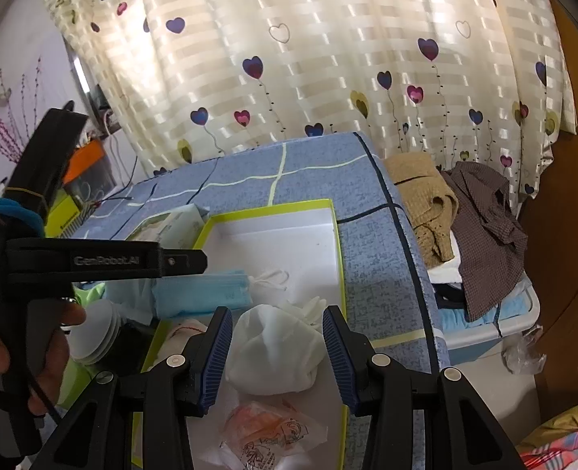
distance from camera to the spot at pixel (338, 47), in millimetres? Answer: 455
Out of the blue bin at pixel (479, 329) and the orange packet at pixel (268, 435), which is closer in? Answer: orange packet
How much farther from the camera is the masks at pixel (204, 293) than the white rolled cloth at pixel (277, 350), in millimetres? Answer: 64
Work out whether the spot at pixel (389, 89) or the spot at pixel (112, 369) is the more distant one. Answer: spot at pixel (389, 89)
Camera distance of the spot at pixel (259, 72), in millimetres? Answer: 530
Is the spot at pixel (326, 204) nearer to the camera than the spot at pixel (429, 332), or the other way round? Answer: spot at pixel (429, 332)
